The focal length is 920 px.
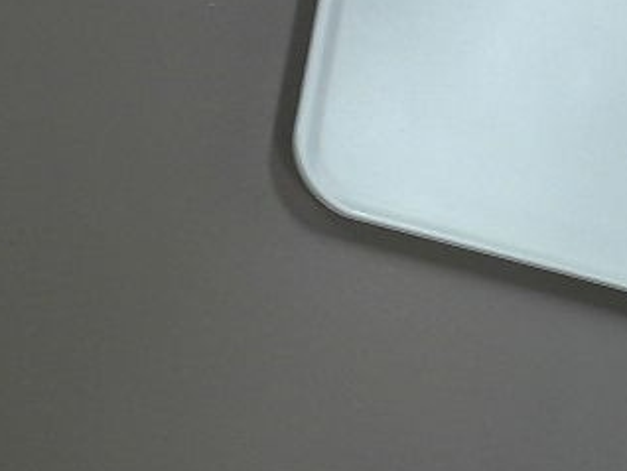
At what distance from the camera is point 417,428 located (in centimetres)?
40.6

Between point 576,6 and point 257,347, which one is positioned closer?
point 257,347

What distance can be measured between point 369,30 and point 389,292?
0.126m

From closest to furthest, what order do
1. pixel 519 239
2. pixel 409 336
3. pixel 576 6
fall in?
pixel 409 336 → pixel 519 239 → pixel 576 6

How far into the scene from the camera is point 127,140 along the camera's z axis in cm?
38.2

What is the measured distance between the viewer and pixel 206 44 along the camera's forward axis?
1.330 ft

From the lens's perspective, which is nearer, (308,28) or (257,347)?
(257,347)

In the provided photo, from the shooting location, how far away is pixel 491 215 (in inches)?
17.37

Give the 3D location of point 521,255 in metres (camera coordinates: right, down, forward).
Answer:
(0.098, 0.009, 0.434)

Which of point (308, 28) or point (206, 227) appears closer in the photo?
point (206, 227)

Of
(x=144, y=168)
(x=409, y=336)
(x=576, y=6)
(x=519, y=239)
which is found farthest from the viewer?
(x=576, y=6)

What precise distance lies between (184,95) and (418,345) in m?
0.152

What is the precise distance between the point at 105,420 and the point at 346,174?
0.150m

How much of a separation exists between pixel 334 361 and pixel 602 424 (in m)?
0.141

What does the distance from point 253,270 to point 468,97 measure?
144mm

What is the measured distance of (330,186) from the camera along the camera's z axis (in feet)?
1.343

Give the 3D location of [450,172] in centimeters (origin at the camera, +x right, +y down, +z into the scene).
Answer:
(6.5, -3.0, 43.7)

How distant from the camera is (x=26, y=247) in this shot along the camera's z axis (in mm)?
358

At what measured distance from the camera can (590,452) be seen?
1.434 ft

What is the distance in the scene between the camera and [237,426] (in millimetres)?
375

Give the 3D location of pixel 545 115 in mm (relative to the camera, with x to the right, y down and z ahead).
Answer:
(117, -61, 467)

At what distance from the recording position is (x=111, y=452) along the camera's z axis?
354 millimetres

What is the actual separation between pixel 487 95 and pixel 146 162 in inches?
6.96
